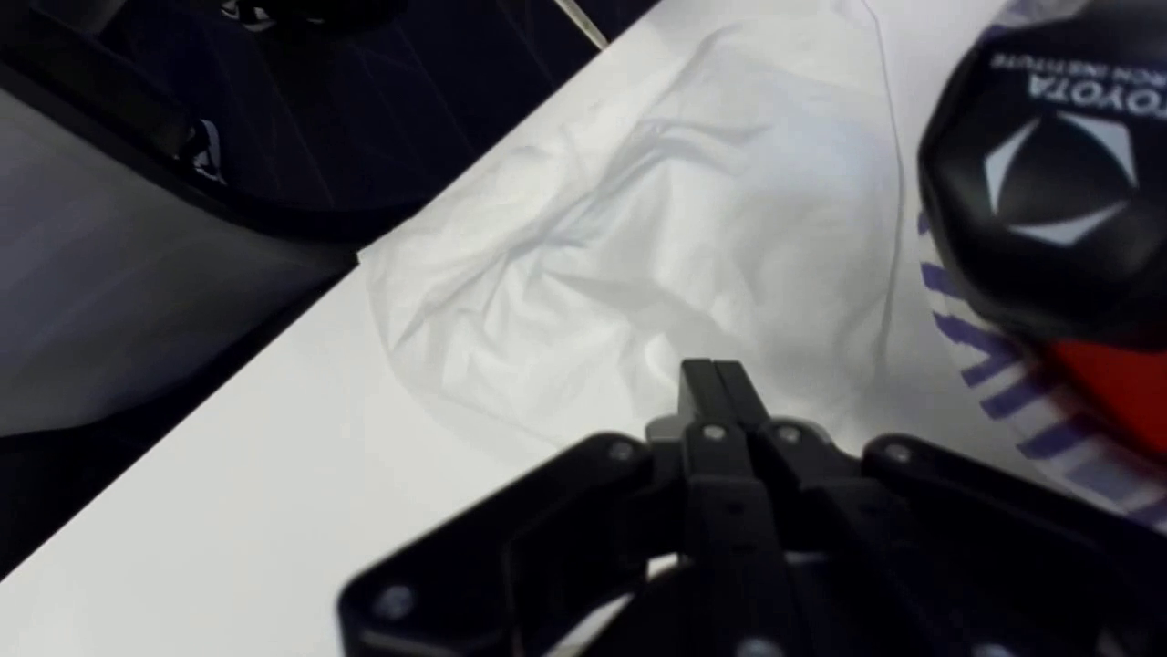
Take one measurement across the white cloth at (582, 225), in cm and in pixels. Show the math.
Physical size: about 17.8 cm
Opposite edges: (399, 229), (896, 219)
Size in pixels = sqrt((896 - 399)^2 + (229 - 219)^2) = 497 px
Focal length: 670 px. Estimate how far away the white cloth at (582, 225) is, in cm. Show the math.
Depth = focal length * physical size / size in pixels = 670 * 17.8 / 497 = 24.0 cm
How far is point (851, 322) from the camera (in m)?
0.196
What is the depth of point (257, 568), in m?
0.286
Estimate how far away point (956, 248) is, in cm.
12.5
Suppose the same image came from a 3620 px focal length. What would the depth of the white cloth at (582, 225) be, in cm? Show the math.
Depth = focal length * physical size / size in pixels = 3620 * 17.8 / 497 = 129.6 cm
